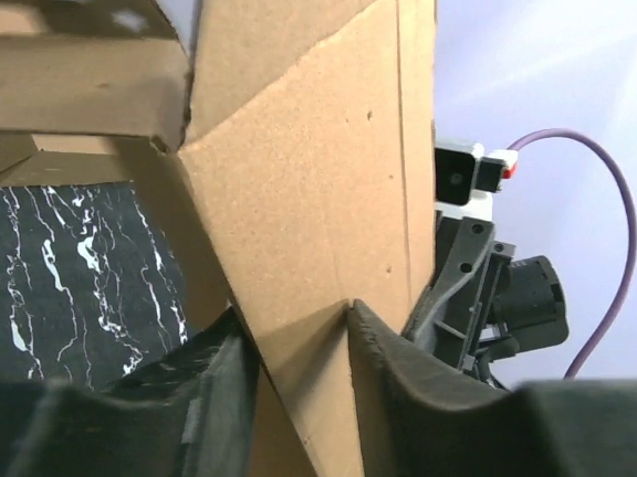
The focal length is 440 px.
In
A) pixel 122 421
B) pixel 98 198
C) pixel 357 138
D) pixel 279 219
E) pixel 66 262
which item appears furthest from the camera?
pixel 98 198

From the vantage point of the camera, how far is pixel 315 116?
0.110 metres

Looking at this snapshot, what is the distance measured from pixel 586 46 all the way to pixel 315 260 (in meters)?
0.702

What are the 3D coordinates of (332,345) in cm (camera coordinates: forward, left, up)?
(14.5, -0.5, -3.6)

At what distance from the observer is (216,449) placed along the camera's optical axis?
0.080m

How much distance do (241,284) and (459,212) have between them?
0.810ft

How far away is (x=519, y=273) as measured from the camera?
348 mm

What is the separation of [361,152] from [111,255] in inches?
17.33

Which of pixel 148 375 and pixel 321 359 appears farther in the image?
pixel 321 359

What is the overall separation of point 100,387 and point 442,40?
0.660 metres

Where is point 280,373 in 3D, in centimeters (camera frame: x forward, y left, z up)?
(12.2, 1.1, -3.9)

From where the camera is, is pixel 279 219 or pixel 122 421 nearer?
pixel 122 421

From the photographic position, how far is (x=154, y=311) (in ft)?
1.744

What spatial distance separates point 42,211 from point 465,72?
60.1cm

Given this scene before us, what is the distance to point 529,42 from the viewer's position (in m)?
0.651

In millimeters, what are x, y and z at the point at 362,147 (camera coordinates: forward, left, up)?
(135, -13, 28)

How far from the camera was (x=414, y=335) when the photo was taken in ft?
0.679

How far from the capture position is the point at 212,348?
3.70 inches

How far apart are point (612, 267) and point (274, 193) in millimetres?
689

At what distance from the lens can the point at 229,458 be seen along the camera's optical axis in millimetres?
93

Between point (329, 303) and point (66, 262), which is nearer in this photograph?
point (329, 303)

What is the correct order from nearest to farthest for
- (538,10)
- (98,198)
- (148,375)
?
(148,375), (98,198), (538,10)

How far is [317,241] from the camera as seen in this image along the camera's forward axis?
0.122 metres
